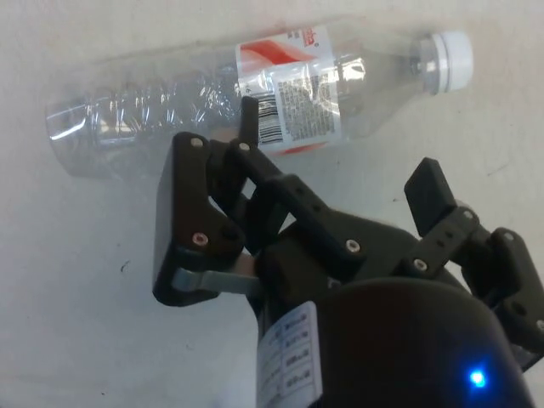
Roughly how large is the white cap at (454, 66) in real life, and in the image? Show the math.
True span: about 2.9 cm
Opposite edges: (450, 32), (457, 88)
Span in pixels = sqrt((457 - 450)^2 + (88 - 32)^2) = 56 px
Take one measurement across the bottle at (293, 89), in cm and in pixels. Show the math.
True span: about 22.3 cm
Opposite edges: (48, 131), (472, 59)
Span in pixels = sqrt((472 - 48)^2 + (131 - 59)^2) = 430 px
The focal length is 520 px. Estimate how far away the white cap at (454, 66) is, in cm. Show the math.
Depth = focal length * true span / span in pixels = 520 * 2.9 / 56 = 26.9 cm
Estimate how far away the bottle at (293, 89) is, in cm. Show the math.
Depth = focal length * true span / span in pixels = 520 * 22.3 / 430 = 27.0 cm
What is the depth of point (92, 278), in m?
0.44
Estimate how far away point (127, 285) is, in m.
0.45
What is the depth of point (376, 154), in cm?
36.4
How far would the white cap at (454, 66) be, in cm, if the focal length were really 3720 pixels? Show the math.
Depth = focal length * true span / span in pixels = 3720 * 2.9 / 56 = 192.6 cm
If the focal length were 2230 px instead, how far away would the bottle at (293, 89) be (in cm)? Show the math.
Depth = focal length * true span / span in pixels = 2230 * 22.3 / 430 = 115.6 cm
